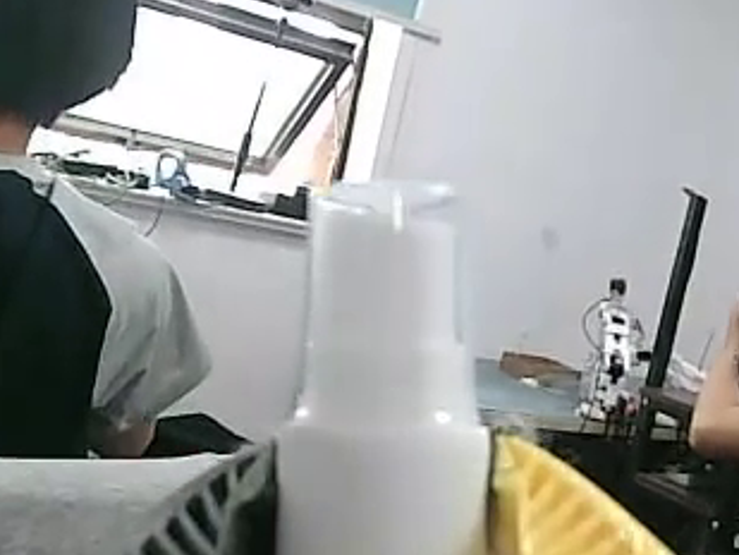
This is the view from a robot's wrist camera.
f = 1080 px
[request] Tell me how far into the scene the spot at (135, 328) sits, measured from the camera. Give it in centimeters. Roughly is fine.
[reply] ~103 centimeters
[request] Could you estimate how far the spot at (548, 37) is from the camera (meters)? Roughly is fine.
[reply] ~3.18 meters
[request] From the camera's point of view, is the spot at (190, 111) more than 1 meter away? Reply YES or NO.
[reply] YES
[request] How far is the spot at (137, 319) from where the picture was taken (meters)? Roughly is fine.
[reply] ~1.03 meters
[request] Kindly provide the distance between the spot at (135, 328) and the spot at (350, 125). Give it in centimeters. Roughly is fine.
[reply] ~198 centimeters
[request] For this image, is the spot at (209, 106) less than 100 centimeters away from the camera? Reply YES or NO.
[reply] NO
